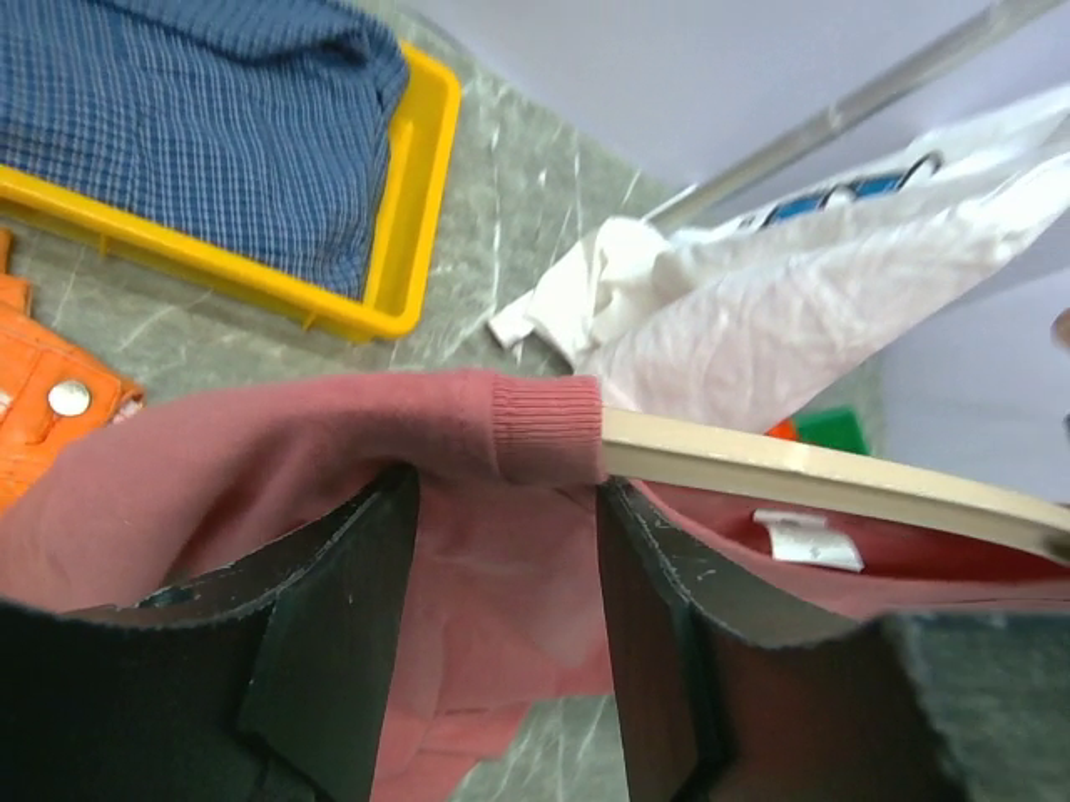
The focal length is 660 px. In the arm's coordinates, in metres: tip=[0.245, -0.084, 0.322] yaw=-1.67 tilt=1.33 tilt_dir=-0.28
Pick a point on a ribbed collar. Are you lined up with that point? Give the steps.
Ribbed collar: at (522, 428)
Where the gripper would land if lowered straight down: (506, 482)
Gap right in the image: about -0.018 m (measured parallel to the ground, though from here the point appears right of the landing spot)
Gap up in the image: about -0.001 m
Image right, in the arm's axes = (cos(yaw), sin(yaw)) = (cos(-1.67), sin(-1.67)) = (-0.099, -0.995)
Image up, in the arm's axes = (-sin(yaw), cos(yaw)) = (0.995, -0.099)
Move = gap right * image right + gap up * image up = -0.018 * (-0.099, -0.995) + (-0.001) * (0.995, -0.099) = (0.001, 0.018) m
New position = tip + move = (0.245, -0.084) + (0.001, 0.018) = (0.246, -0.066) m
Distance to move = sqrt(0.001^2 + 0.018^2) = 0.018 m
Lined up (within 0.02 m)? 0.018 < 0.02, so yes
